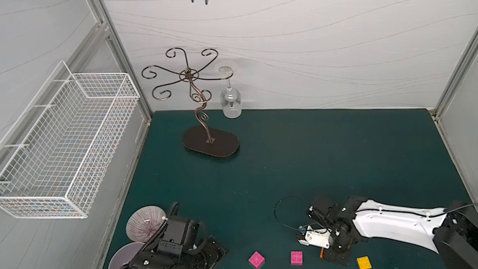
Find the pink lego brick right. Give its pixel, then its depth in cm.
(296, 257), 85.3 cm
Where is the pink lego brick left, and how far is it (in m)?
(257, 260), 0.825 m
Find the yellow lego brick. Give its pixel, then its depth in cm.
(364, 262), 85.6 cm
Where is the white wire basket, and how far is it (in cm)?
(53, 162), 69.2 cm
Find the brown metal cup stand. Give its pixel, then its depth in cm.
(204, 140), 111.6 cm
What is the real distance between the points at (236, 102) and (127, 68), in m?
0.418
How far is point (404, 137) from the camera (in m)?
1.163
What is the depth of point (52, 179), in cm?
66.4
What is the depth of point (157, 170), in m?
1.073
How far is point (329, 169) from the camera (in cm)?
106.9
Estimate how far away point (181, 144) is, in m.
1.121
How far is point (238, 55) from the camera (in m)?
1.104
